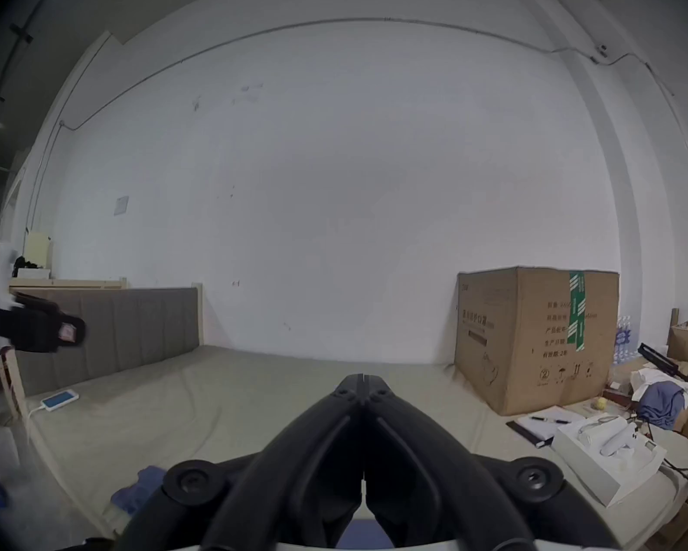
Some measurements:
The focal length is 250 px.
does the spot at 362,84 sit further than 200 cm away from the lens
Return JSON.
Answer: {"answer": false}
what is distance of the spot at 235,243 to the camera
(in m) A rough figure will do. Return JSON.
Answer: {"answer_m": 1.39}
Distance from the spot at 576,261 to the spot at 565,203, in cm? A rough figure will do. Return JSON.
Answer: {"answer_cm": 40}
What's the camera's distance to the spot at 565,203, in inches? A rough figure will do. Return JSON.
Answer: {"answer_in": 45}
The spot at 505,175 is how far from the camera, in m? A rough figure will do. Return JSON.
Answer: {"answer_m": 1.21}
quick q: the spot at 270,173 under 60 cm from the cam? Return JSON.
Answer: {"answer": false}
